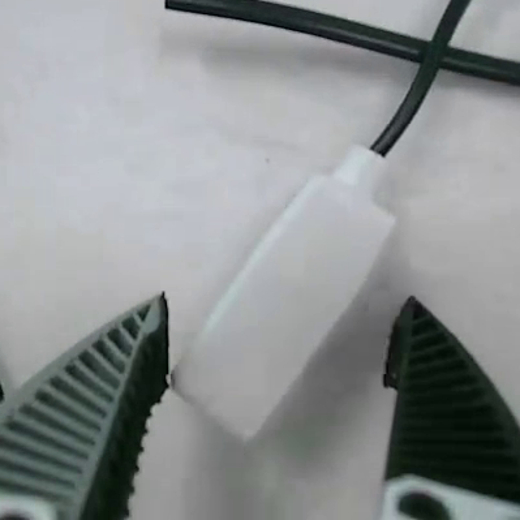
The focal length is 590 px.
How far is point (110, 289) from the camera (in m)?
0.172
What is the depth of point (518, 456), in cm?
8.2
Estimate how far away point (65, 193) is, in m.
0.174
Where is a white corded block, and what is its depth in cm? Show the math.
Position in the image: (308, 271)
Opposite edges: (207, 411), (384, 166)
Size in pixels = √((384 - 207)² + (411 - 166)²) = 302 px
Actual size ≈ 6.8 cm
Distance = focal length · actual size / size in pixels = 590 · 6.8 / 302 = 13.3 cm
